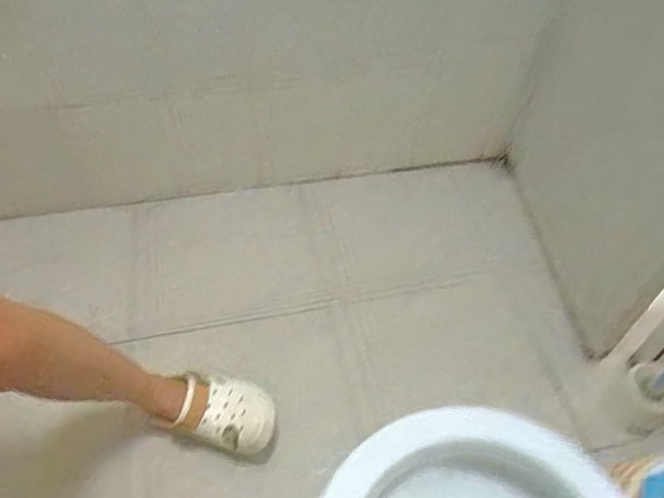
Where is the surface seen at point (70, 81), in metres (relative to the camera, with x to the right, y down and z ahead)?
(-0.524, -0.337, 1.103)

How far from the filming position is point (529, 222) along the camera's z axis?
1.155 metres

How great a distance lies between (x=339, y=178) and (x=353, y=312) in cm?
38.5

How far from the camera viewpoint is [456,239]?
127.5 cm

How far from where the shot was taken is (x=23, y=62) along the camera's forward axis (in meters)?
1.065

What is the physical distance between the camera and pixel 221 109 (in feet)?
3.869

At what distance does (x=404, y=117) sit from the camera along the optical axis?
1.237m

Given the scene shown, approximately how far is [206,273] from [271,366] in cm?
31.4

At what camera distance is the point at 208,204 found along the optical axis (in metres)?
1.337

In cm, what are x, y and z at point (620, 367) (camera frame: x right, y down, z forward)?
(56.4, 23.0, 101.7)

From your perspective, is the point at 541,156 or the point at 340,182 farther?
the point at 340,182

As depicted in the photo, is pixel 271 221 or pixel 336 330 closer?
pixel 336 330

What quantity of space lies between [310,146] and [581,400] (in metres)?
0.810

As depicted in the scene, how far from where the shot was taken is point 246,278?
4.191ft

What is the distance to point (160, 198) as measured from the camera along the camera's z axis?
1.326m

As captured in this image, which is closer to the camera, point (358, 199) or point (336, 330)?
point (336, 330)

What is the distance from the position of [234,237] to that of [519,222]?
2.199 ft

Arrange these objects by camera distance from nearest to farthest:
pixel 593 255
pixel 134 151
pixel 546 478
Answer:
pixel 546 478 → pixel 593 255 → pixel 134 151

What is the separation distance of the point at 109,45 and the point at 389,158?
66.5 cm

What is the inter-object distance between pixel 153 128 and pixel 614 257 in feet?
3.292

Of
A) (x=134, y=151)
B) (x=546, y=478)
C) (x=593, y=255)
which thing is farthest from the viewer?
(x=134, y=151)

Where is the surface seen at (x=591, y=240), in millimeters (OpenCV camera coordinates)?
(519, -17, 1045)

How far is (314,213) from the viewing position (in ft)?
4.354
